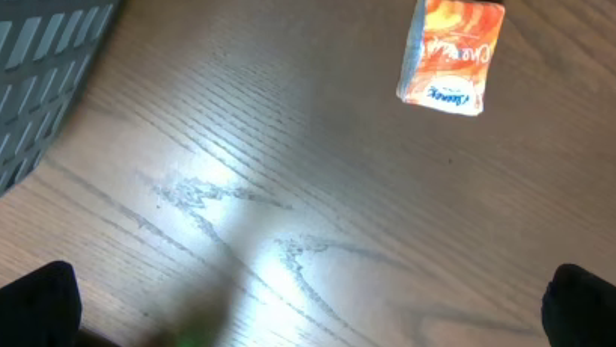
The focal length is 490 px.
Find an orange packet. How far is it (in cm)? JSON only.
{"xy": [457, 24], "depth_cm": 31.4}
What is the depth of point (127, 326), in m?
0.41
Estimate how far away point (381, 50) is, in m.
0.35
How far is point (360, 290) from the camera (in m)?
0.39
